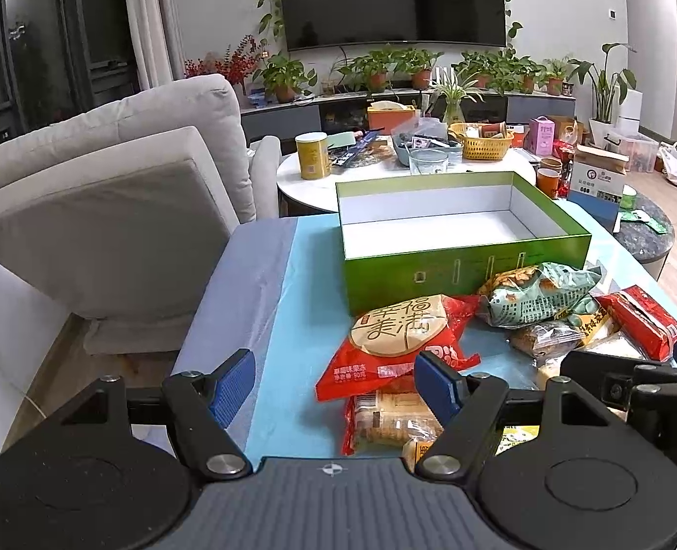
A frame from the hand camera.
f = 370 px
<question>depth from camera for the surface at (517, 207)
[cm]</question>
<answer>About 49.6cm.</answer>
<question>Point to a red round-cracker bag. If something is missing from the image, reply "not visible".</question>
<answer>(396, 339)</answer>
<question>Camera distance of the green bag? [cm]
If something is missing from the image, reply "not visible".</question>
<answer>It's about 29.6cm away.</answer>
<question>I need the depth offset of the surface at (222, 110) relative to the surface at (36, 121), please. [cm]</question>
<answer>About -53.8cm.</answer>
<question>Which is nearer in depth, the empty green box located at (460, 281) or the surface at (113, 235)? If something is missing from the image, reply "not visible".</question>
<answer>Looks like the empty green box located at (460, 281).</answer>
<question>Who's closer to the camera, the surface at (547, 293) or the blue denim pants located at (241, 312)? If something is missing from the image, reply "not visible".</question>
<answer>not visible</answer>
